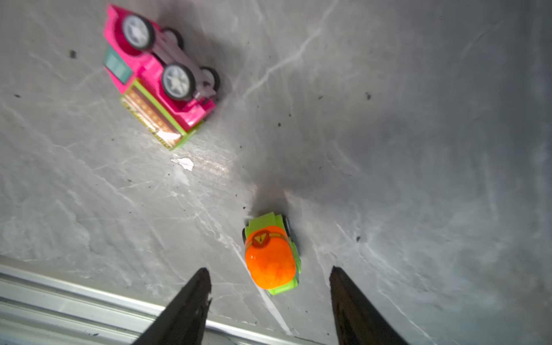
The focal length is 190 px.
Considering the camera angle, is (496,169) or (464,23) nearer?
(464,23)

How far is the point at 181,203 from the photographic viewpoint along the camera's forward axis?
0.131m

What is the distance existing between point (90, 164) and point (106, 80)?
52mm

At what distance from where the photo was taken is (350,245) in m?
0.142

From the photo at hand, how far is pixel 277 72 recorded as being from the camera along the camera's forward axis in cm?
10.3

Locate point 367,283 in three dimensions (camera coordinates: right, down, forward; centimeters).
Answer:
(7.8, 8.7, 15.5)

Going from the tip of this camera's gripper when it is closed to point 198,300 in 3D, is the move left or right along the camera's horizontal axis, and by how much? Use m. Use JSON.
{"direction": "left", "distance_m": 0.028}

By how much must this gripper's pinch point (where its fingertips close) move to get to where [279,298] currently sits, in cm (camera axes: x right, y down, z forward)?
(1.0, 5.2, 6.8)

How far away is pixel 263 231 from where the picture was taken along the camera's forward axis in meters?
0.108

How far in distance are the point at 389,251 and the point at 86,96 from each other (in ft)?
0.711

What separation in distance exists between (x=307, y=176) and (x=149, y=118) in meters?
0.090

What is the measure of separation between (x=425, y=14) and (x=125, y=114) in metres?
0.164

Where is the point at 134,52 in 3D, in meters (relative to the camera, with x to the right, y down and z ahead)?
(-0.053, -0.042, 0.076)

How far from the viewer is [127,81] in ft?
0.268

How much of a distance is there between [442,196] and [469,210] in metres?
0.024

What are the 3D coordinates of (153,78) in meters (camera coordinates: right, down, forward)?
(-0.049, -0.035, 0.081)

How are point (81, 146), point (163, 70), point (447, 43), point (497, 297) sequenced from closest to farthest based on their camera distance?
point (163, 70) → point (447, 43) → point (81, 146) → point (497, 297)

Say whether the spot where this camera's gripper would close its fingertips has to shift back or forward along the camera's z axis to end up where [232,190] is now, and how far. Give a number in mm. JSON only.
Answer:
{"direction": "forward", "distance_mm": 33}

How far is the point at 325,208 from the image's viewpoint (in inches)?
5.17

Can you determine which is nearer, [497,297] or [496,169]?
[496,169]

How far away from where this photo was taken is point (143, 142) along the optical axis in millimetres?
117

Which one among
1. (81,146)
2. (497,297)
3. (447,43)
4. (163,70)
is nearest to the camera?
(163,70)

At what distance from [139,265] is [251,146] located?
0.128m

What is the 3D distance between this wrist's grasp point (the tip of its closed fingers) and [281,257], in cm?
1.2

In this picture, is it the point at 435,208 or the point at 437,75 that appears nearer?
the point at 437,75

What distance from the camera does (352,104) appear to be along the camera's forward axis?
0.353ft

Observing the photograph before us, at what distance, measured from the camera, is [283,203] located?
0.427ft
